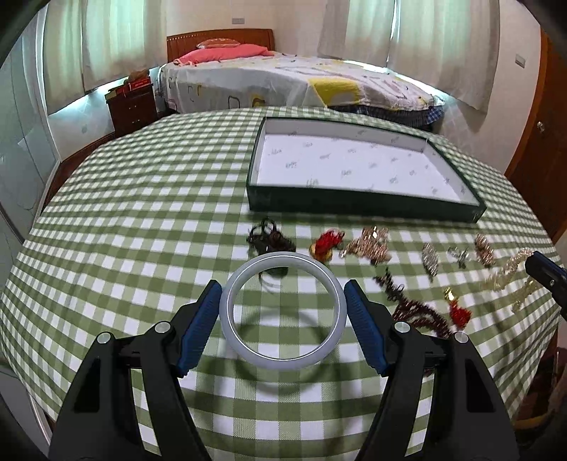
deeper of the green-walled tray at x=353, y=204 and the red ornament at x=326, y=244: green-walled tray
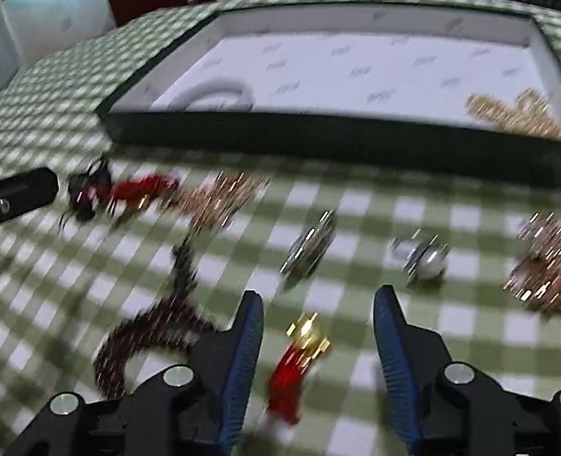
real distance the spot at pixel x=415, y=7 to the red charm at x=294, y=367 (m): 0.332
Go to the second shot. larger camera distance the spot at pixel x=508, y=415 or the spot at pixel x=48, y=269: spot at pixel x=48, y=269
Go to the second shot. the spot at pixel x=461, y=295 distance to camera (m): 0.153
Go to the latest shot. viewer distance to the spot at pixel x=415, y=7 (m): 0.310
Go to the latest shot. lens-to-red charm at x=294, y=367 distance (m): 0.142
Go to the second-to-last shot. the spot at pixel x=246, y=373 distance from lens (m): 0.123
